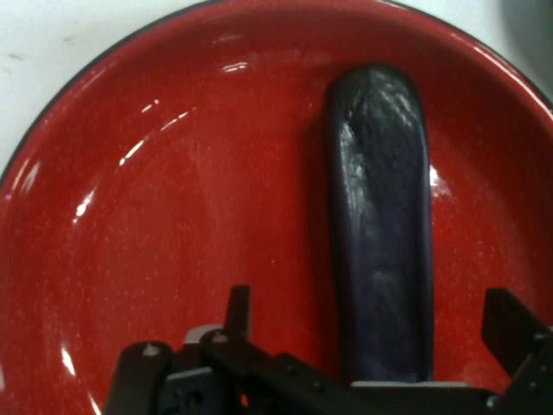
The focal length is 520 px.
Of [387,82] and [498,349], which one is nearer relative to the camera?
[498,349]

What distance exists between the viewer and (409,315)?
19.0 centimetres

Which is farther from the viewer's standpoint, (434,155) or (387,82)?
(434,155)

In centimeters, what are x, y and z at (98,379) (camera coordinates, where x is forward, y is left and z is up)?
(22.2, 7.5, -7.3)

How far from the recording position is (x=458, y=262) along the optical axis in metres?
0.23

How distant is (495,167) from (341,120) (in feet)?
0.23

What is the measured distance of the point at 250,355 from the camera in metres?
0.12

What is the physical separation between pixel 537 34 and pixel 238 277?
177mm

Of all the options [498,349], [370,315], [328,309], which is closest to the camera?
[498,349]

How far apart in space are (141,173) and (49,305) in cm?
6.7

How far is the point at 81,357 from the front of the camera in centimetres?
22.3

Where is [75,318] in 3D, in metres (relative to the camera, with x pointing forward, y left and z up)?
(0.225, 0.086, -0.048)

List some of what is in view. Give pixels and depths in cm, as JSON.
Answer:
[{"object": "eggplant", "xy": [380, 234], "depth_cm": 19.4}]

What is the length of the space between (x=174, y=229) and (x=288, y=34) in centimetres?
9.7

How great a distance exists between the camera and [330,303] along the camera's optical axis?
22.4cm

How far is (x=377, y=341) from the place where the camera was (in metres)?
0.19

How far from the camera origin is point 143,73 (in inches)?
8.57

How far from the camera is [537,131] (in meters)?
0.20
